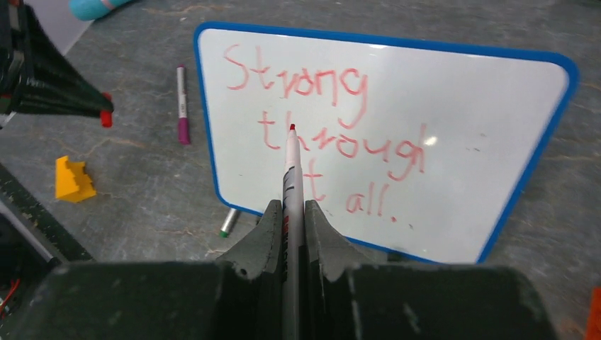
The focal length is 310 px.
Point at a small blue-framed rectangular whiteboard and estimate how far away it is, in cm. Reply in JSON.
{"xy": [424, 117], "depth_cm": 24.1}
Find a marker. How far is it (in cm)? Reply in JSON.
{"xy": [182, 124], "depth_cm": 45.0}
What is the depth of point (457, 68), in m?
0.216
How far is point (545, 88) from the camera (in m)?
0.203
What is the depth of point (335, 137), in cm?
28.0
